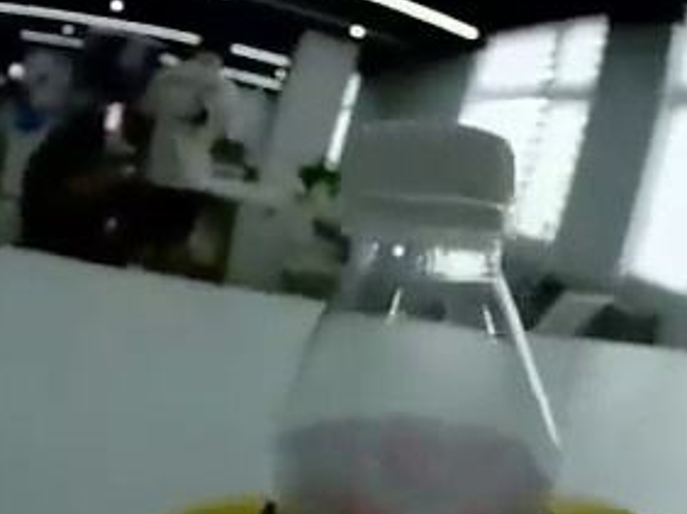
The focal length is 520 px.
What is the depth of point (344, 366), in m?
0.086
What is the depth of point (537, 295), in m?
2.636
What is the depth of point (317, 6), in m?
4.716
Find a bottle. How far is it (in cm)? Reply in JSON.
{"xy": [415, 442], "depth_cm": 7.8}
